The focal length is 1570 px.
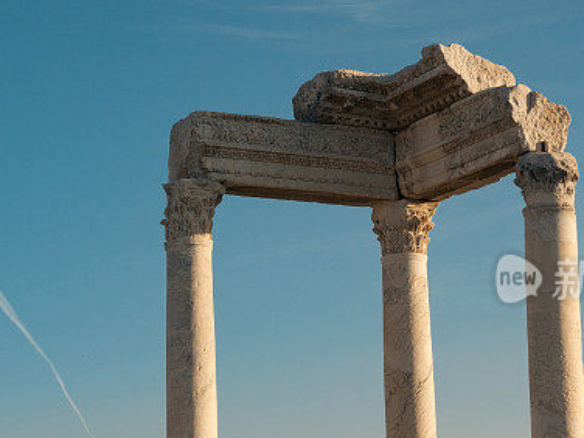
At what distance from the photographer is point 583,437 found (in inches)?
880

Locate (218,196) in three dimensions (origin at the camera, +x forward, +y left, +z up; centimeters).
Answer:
(2361, 111, 34)

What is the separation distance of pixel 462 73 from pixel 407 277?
11.3ft

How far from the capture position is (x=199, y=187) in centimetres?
2343

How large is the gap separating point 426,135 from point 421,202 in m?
1.26

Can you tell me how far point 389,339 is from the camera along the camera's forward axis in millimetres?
25310

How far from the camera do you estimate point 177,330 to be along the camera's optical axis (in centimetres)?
2309

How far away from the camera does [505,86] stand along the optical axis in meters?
23.9

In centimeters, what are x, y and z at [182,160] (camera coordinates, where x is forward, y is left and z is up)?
(2369, 165, 88)

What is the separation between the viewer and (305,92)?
25.4 m

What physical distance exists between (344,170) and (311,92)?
4.42 ft

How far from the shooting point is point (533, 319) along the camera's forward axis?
2252 centimetres

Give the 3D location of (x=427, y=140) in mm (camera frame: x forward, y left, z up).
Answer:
(24893, -2131, 1229)

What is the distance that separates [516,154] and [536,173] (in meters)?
0.68

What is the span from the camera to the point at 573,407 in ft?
73.0

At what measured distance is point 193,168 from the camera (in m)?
23.6

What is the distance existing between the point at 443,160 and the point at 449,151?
0.21 meters

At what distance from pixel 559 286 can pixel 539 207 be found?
1.16 metres
